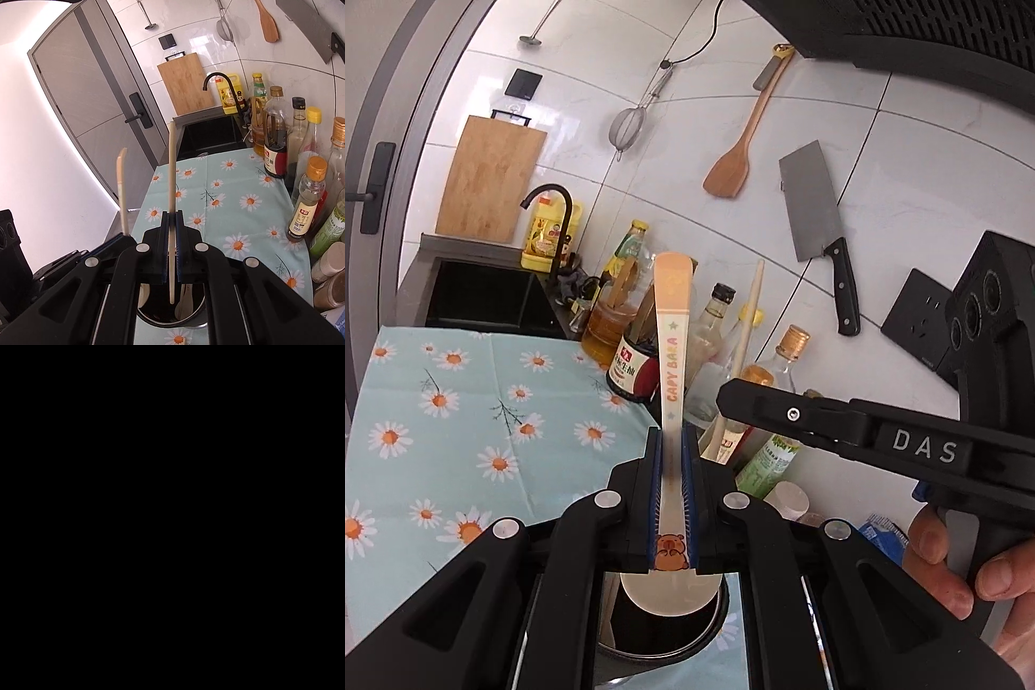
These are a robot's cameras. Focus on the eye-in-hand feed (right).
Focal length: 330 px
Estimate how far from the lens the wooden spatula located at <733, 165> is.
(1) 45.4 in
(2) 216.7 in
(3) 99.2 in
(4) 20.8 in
4
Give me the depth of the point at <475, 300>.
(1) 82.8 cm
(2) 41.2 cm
1
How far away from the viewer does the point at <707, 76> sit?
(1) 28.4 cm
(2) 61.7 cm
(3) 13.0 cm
2
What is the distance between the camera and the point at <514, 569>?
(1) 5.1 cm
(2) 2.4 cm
1
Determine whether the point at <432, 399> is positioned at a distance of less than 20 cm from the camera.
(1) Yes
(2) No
2
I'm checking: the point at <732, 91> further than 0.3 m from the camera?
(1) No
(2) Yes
2
